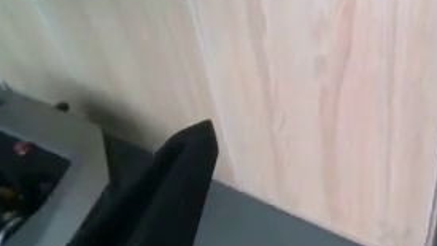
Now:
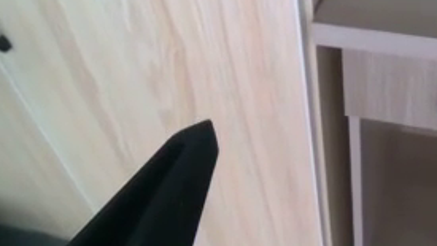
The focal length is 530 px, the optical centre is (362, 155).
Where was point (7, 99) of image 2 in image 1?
[184, 29]
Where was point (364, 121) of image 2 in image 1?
out of view
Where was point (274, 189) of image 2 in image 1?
[399, 149]
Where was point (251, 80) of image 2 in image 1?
[409, 39]
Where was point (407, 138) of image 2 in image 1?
out of view
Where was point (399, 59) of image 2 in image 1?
out of view
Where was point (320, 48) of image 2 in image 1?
out of view
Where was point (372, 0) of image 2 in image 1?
out of view
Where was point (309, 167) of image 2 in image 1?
out of view
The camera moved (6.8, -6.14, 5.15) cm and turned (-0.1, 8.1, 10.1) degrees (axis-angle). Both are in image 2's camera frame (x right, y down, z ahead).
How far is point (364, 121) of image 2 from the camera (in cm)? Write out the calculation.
Match in image 1: out of view, so can't triangulate
Estimated depth ≈ 70.1 cm
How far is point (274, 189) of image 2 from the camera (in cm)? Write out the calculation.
Match in image 1: (399, 149)
Lens distortion: small
Without the rotation = (399, 149) rotated by (0.1, -8.1, -10.1) degrees = (323, 148)
Shift in x = 323 - 274 = 49 px
Pixels from centre = 323 - 362 = -39 px
Depth = (focal length × move right - pixels from centre × move ahead) / shift = (530 × 6.8 - (-39) × 5.15) / 49 = (3604 - (-200.85)) / 49 = 3804.85 / 49 = 77.6 cm
